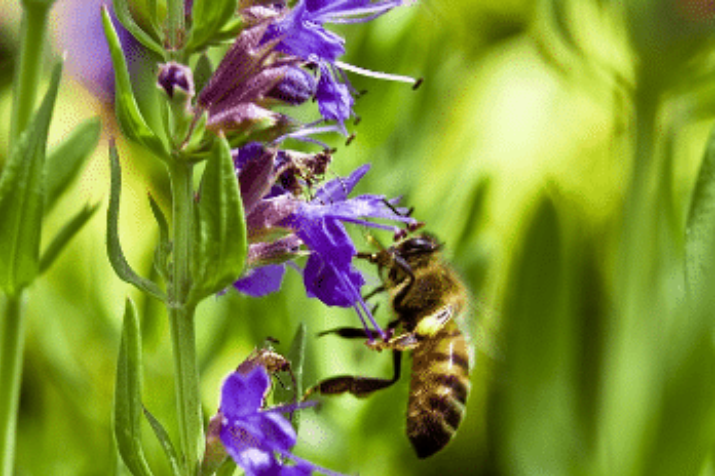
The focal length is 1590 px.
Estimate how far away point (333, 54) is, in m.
0.087
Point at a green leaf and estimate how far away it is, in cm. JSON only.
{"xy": [545, 380], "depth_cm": 12.4}
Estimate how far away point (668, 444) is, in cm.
11.3
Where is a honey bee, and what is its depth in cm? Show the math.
Position in the image: (422, 337)
Opposite edges: (414, 236), (424, 456)
Apparent span = √((424 - 414)² + (456 - 236)²) = 220 px
Physical span ≈ 1.5 cm
Distance = focal length · physical span / apparent span = 1590 · 1.5 / 220 = 10.8 cm
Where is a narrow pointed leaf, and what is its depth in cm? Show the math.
Position in the image: (21, 202)
Opposite edges: (5, 290), (58, 64)
Apparent span = √((58 - 5)² + (290 - 64)²) = 232 px
Physical span ≈ 1.4 cm
Distance = focal length · physical span / apparent span = 1590 · 1.4 / 232 = 9.6 cm
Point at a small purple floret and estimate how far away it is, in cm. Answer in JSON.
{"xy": [264, 444], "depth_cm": 8.2}
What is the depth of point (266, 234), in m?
0.089
